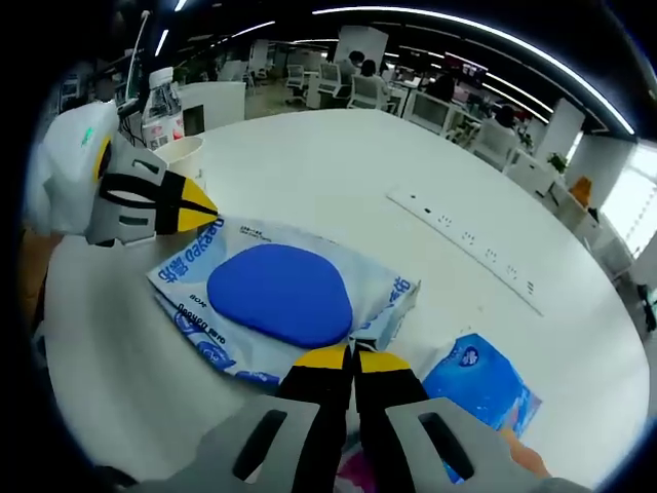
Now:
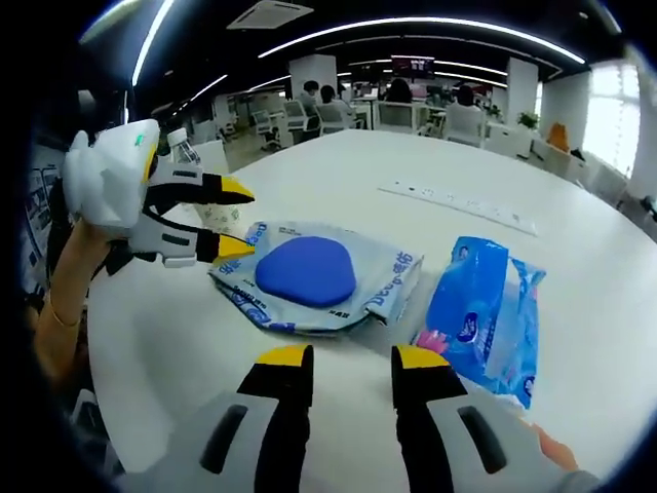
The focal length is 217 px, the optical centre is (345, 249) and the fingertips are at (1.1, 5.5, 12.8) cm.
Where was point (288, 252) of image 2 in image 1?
[254, 262]
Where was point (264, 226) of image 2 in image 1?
[221, 221]
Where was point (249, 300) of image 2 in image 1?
[201, 328]
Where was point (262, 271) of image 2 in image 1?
[216, 287]
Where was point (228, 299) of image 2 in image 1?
[170, 321]
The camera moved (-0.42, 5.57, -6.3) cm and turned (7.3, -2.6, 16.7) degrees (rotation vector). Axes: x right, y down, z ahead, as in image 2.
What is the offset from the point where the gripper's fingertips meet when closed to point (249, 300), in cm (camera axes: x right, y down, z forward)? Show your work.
Same point in image 1: (201, 328)
Lens distortion: too large to triangulate
Depth by eye ≈ 19.0 cm
Right of the camera ≈ -9.2 cm
Down from the camera ≈ 4.9 cm
From the fingertips = (right, down, depth) - fingertips = (-9.2, 4.9, 19.0) - (1.1, 5.5, 12.8) = (-10.3, -0.6, 6.2) cm
Between the fingers? no
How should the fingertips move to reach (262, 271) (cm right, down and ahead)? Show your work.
Same point in image 1: (216, 287)
Lens distortion: too large to triangulate
Depth by eye ≈ 21.4 cm
Right of the camera ≈ -8.7 cm
Down from the camera ≈ 2.3 cm
From the fingertips = (right, down, depth) - fingertips = (-8.7, 2.3, 21.4) - (1.1, 5.5, 12.8) = (-9.8, -3.2, 8.6) cm
Between the fingers? no
